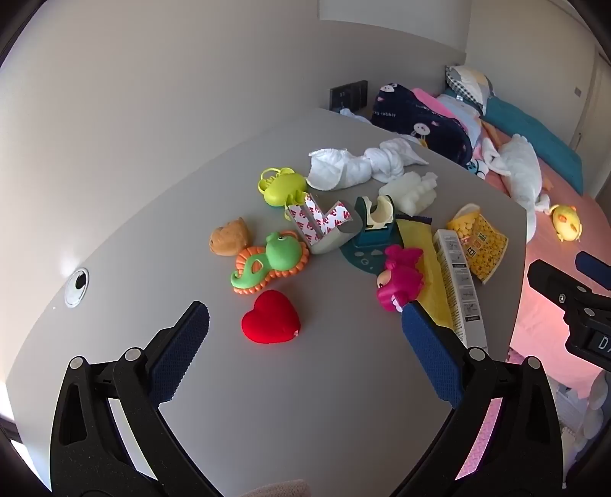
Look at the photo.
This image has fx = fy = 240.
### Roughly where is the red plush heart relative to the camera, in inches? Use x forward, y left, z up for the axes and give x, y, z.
[7.2, 1.1, -2.5]

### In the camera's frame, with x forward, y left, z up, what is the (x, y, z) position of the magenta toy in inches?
[7.2, -3.0, -1.3]

